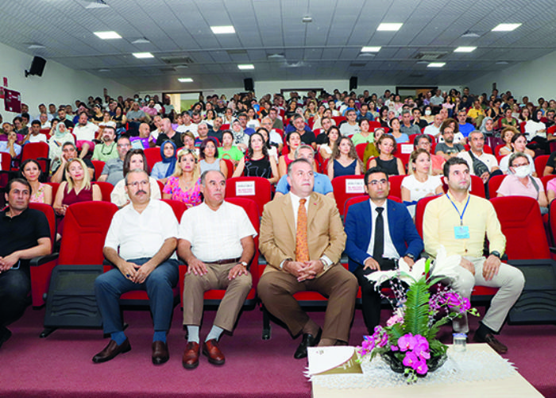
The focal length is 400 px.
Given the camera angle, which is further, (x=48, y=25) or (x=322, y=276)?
(x=48, y=25)

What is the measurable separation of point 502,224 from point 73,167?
3395 mm

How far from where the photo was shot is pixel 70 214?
265cm

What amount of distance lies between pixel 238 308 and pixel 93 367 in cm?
82

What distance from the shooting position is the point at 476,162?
4215 mm

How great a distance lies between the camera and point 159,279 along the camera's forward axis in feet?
7.52

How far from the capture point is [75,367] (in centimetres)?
211

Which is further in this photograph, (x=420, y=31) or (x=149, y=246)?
(x=420, y=31)

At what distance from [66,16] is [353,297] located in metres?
8.26

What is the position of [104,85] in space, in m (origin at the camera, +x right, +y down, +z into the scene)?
(-6.27, -4.11, 14.32)

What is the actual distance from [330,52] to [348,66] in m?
1.88

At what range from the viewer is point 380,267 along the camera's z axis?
2453mm

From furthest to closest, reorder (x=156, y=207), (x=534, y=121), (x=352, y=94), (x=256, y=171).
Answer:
(x=352, y=94) > (x=534, y=121) > (x=256, y=171) > (x=156, y=207)

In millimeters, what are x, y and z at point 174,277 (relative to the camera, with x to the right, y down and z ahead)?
(-635, 482, 2428)

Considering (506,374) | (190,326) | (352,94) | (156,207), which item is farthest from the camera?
(352,94)

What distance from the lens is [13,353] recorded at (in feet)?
7.54

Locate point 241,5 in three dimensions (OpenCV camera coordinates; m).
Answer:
(-0.70, -3.63, 7.46)

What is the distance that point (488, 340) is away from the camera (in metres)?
2.25

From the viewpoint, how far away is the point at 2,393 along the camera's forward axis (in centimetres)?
188

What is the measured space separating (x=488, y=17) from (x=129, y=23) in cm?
739

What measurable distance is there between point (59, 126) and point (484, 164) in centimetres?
619

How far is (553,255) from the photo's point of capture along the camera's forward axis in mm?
2523

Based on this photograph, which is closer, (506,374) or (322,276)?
(506,374)
